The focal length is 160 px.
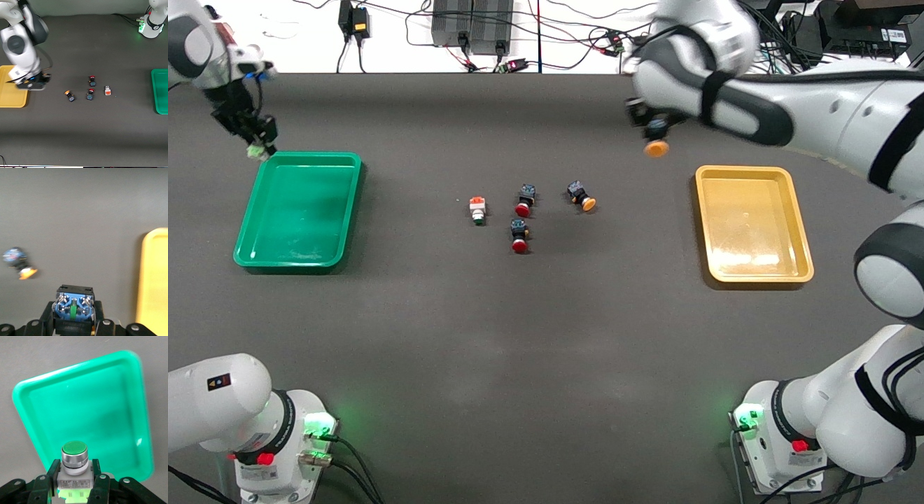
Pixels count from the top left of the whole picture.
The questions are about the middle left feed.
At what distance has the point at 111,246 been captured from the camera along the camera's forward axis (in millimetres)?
423

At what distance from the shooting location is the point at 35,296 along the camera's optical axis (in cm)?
42.1

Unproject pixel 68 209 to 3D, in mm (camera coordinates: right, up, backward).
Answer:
(-39, 105, -402)

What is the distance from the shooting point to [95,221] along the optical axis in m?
0.411

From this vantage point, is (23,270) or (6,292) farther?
(6,292)

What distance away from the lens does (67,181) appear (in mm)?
394

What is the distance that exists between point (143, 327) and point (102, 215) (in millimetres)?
335

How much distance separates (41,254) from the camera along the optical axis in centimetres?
40.9

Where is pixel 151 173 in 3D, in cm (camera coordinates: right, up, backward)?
(17.0, 19.9, -41.0)

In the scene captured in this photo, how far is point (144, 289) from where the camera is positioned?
1.382ft

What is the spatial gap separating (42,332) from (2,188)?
0.382m

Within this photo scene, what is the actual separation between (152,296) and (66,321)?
0.378 meters

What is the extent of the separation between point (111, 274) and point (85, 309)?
0.998ft

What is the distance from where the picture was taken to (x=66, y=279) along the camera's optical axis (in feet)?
1.388

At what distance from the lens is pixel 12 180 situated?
0.382 meters

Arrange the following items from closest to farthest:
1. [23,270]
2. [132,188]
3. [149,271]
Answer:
[23,270]
[132,188]
[149,271]

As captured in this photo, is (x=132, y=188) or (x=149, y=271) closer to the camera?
(x=132, y=188)
